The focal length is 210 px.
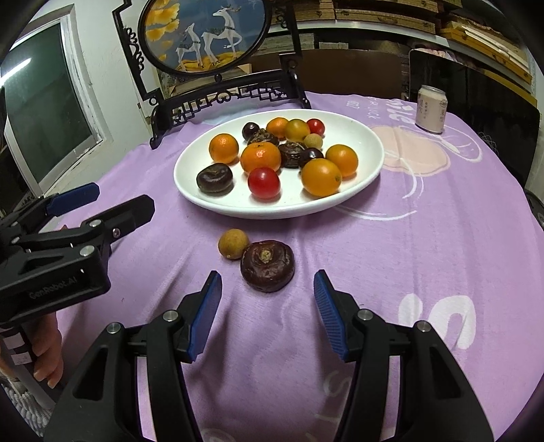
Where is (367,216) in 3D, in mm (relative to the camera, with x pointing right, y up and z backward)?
(91, 6, -181)

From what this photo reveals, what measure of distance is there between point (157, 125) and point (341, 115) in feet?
1.383

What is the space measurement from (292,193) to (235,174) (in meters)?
0.080

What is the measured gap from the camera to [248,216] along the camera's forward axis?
16.4 centimetres

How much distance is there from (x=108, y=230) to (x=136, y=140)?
4.689 ft

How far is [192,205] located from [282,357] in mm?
185

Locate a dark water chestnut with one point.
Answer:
(268, 265)

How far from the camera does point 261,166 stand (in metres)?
0.214

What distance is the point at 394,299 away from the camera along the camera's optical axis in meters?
0.122

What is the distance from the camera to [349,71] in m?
0.800

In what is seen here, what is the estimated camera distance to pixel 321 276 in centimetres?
11.2

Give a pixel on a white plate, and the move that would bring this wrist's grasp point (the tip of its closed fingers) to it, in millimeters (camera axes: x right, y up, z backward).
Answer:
(295, 207), offset (18, 47, -22)

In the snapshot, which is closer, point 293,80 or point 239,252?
point 239,252

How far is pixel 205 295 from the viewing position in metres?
0.092

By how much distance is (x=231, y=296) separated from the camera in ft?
0.485

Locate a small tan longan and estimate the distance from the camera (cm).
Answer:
[233,243], 16.0 cm

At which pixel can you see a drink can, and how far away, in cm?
[431, 109], 25.9 cm

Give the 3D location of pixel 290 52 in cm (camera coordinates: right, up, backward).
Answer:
(4.8, 38.9, -36.3)

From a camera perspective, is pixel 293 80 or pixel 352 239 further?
pixel 293 80

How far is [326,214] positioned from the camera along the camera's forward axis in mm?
190

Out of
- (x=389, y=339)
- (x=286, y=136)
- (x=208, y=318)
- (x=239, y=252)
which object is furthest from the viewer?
(x=286, y=136)
